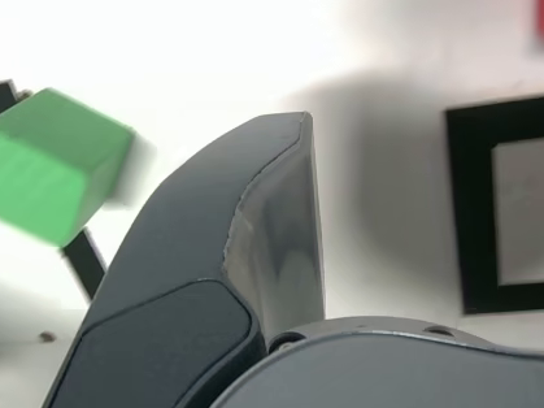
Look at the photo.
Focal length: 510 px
Input: What's the distance to the green cube near <44, 168> from the camera position? No need to be exact. Don't use digits.
Output: eighteen centimetres
Input: Looking at this photo, is the spot at <182, 368> farther from the camera than the spot at <478, 135>?
Output: no
Input: Which has the larger depth value, the spot at <401, 211> or the spot at <292, 43>?
Output: the spot at <401, 211>
Input: What depth does the camera see the spot at <9, 7> at? No need to be exact. Don't use digits.
Output: twenty centimetres
Input: Check whether the distance from the camera to the spot at <66, 47> exceeds 10 centimetres.
Output: yes
Input: Calculate the distance from the spot at <478, 135> to the green cube near <44, 168>. No need to be exact. Don't use digits.
Output: sixteen centimetres
